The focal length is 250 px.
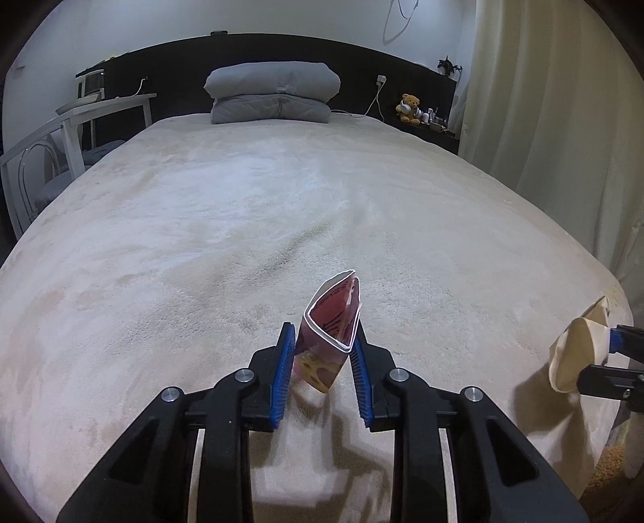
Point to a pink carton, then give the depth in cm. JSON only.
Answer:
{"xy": [328, 342], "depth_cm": 10.3}

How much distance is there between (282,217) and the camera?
0.287m

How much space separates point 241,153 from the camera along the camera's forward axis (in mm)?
528

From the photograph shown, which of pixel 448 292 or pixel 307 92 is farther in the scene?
pixel 307 92

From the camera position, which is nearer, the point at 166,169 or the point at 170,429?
the point at 170,429

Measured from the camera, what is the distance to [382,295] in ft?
0.709

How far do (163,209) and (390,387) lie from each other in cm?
34.4

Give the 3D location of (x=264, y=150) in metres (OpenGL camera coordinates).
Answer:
(-0.144, 0.286, -0.544)

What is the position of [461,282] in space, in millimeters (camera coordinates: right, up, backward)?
(150, -15, -243)

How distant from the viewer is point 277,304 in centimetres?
19.3

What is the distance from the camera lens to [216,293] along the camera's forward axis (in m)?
0.183

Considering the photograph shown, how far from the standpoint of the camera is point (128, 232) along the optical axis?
0.236 metres

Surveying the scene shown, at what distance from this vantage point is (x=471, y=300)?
0.224 meters

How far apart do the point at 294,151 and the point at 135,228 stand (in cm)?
41.7

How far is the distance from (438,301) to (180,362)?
0.223 m

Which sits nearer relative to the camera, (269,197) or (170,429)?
(170,429)

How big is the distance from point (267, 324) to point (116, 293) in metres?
0.146

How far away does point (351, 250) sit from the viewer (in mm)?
254
